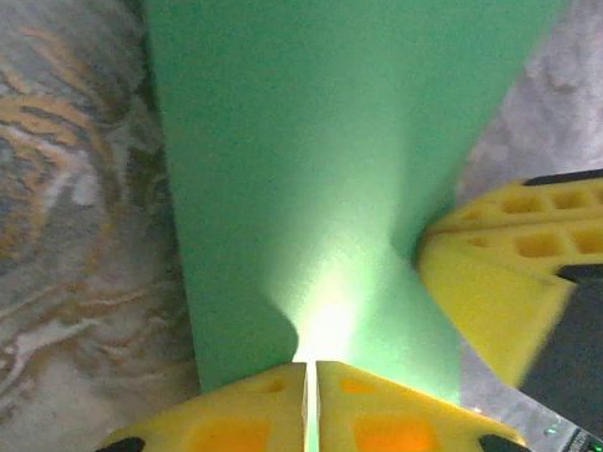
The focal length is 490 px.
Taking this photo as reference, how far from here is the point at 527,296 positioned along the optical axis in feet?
0.361

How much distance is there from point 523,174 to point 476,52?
0.067 m

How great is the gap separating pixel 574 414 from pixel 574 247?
0.043 meters

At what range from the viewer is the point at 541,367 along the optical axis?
0.117m

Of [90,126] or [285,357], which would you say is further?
[285,357]

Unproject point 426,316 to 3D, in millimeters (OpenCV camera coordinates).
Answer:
(38, 28, 150)

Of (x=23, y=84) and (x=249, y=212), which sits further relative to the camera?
(x=249, y=212)

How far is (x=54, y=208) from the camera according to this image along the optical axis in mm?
67

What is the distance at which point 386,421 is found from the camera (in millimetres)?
71

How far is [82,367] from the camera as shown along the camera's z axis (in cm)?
7.7

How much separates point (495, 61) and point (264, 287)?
100mm

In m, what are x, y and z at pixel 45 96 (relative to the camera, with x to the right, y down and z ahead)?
(-0.033, -0.017, 0.063)

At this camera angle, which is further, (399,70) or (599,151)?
(599,151)

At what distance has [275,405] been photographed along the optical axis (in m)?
0.073

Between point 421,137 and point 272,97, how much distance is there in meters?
0.052

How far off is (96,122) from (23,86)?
10 millimetres

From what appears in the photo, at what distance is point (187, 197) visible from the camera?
80 mm

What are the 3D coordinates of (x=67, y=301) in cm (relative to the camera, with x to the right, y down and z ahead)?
(-3.4, 1.1, 7.2)

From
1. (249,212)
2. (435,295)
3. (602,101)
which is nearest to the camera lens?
(249,212)

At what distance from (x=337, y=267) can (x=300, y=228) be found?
0.018 meters

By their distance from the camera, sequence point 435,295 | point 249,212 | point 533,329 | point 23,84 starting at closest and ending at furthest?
1. point 23,84
2. point 249,212
3. point 533,329
4. point 435,295

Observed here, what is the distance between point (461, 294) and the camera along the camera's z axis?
0.126 m

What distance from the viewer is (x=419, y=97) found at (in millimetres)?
116
